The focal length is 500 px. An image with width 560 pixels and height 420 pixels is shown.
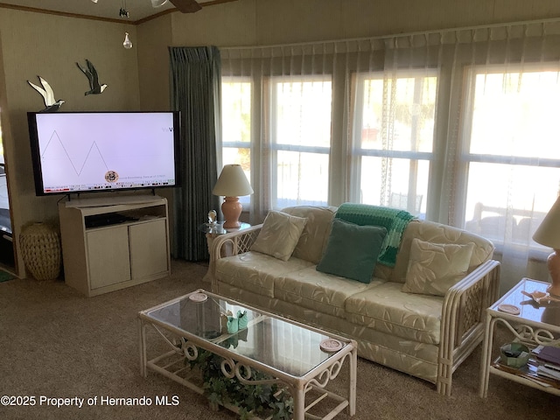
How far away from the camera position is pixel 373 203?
418 centimetres

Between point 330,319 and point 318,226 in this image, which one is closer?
point 330,319

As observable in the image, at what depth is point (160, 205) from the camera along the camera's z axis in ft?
16.1

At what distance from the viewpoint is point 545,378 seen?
264 cm

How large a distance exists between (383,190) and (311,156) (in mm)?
790

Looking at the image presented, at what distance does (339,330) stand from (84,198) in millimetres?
2849

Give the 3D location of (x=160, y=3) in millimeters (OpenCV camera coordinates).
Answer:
(-565, -975, 2363)

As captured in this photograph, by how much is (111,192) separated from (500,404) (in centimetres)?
371

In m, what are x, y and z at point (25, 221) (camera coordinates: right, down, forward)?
(-2.43, 0.11, 4.78)

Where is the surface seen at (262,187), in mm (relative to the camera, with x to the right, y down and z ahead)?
(-167, -219, 4902)

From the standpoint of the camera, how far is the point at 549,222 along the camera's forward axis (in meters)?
2.81

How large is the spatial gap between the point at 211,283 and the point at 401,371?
1791 millimetres

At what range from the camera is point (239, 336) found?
283 cm

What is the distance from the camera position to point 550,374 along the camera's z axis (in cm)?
264

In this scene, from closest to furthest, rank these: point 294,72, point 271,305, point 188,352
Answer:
point 188,352 → point 271,305 → point 294,72

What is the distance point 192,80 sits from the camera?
193 inches

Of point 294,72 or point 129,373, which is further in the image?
point 294,72

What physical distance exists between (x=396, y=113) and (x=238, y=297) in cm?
190

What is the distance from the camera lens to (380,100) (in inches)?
158

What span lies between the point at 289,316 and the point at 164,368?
0.95 meters

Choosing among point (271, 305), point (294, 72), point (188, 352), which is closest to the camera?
point (188, 352)

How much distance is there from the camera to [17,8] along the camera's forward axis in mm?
4484

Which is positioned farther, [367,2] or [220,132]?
[220,132]
